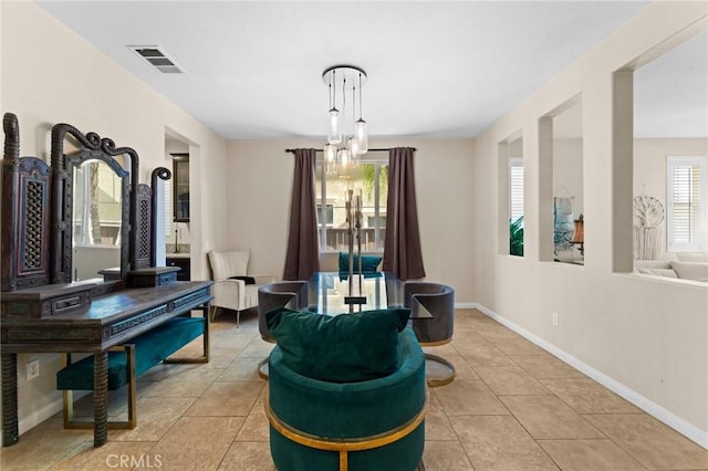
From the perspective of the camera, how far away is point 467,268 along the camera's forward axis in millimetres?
5227

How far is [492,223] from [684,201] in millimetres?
3446

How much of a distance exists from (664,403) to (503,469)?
1286 millimetres

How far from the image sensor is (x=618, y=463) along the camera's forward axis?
176 centimetres

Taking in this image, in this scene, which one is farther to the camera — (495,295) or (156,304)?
(495,295)

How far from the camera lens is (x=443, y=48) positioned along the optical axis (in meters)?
2.61

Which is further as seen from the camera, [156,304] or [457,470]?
[156,304]

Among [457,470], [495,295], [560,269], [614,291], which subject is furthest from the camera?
[495,295]

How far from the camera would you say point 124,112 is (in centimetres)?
294

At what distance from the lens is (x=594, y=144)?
2707 mm

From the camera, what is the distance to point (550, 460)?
179 centimetres

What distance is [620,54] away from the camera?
2.44 m

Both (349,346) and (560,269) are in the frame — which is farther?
(560,269)

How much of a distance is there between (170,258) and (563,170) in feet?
20.4

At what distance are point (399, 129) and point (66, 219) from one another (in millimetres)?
3845

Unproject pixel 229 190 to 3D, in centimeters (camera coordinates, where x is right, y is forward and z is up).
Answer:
(-195, 523, 70)

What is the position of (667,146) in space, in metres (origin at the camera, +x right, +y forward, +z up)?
(5.04, 5.37, 1.43)

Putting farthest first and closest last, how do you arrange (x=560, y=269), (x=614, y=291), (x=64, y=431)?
1. (x=560, y=269)
2. (x=614, y=291)
3. (x=64, y=431)

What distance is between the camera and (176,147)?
520cm

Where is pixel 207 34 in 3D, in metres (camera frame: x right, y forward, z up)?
(-1.07, 2.45, 1.47)

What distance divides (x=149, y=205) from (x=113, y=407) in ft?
5.63

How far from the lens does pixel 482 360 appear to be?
3156 mm

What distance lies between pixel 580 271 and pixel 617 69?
1606 millimetres
